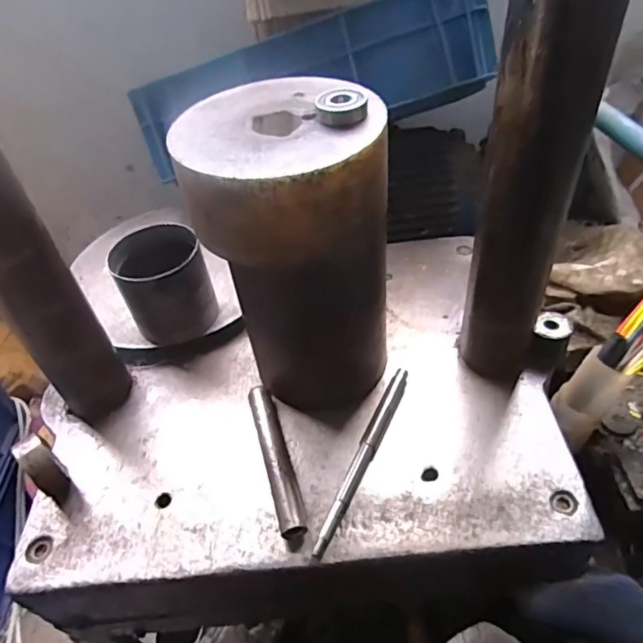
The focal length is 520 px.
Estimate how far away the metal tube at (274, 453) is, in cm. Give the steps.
Endpoints: (260, 385), (296, 536)
True size ≈ 13.5 cm
Apparent size = √((296 - 260)² + (536 - 385)²) = 155 px
Distance from the camera = focal length · true size / apparent size = 520 · 13.5 / 155 = 45.3 cm
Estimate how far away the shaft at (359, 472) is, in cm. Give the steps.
Endpoints: (405, 370), (312, 557)
True size ≈ 18.1 cm
Apparent size = √((405 - 312)² + (557 - 370)²) = 209 px
Distance from the camera = focal length · true size / apparent size = 520 · 18.1 / 209 = 45.0 cm
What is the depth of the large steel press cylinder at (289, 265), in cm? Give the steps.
Endpoints: (296, 77), (296, 408)
True size ≈ 27.9 cm
Apparent size = 408 - 77 = 331 px
Distance from the camera = focal length · true size / apparent size = 520 · 27.9 / 331 = 43.8 cm
